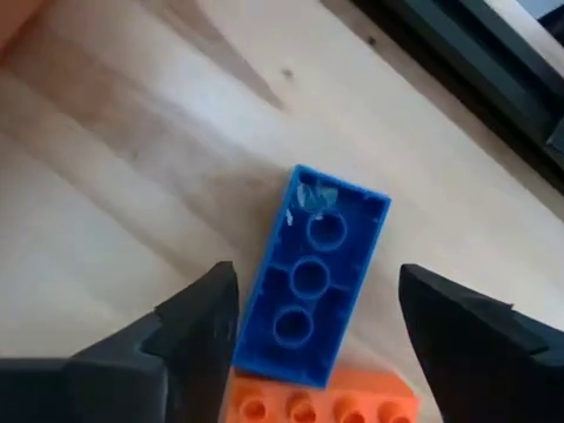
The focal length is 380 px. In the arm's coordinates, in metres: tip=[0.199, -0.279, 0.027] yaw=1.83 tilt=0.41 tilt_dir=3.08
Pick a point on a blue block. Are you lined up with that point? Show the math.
Blue block: at (310, 276)
Going straight down, the gripper lands at: (313, 272)
Gap right in the image ≈ -0.001 m
Gap up in the image ≈ -0.002 m
Image right, in the arm's axes = (cos(yaw), sin(yaw)) = (cos(1.83), sin(1.83)) = (-0.256, 0.967)
Image up, in the arm's axes = (-sin(yaw), cos(yaw)) = (-0.967, -0.256)
Move = gap right * image right + gap up * image up = -0.001 * (-0.256, 0.967) + (-0.002) * (-0.967, -0.256) = (0.002, 0.000) m
Goal = tip + move = (0.199, -0.279) + (0.002, 0.000) = (0.201, -0.279) m
Length of the move = sqrt(0.002^2 + 0.000^2) = 0.002 m
Lined up (within 0.02 m)? 0.002 < 0.02, so yes
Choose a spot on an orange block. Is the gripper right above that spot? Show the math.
Orange block: at (316, 397)
Going straight down, the gripper lands at: (313, 272)
Gap right in the image ≈ 0.002 m
Gap up in the image ≈ -0.043 m
Image right, in the arm's axes = (cos(yaw), sin(yaw)) = (cos(1.83), sin(1.83)) = (-0.256, 0.967)
Image up, in the arm's axes = (-sin(yaw), cos(yaw)) = (-0.967, -0.256)
Move = gap right * image right + gap up * image up = 0.002 * (-0.256, 0.967) + (-0.043) * (-0.967, -0.256) = (0.041, 0.013) m
Goal = tip + move = (0.199, -0.279) + (0.041, 0.013) = (0.240, -0.266) m
Length of the move = sqrt(0.041^2 + 0.013^2) = 0.043 m
Lined up (within 0.02 m)? 0.043 >= 0.02, so no
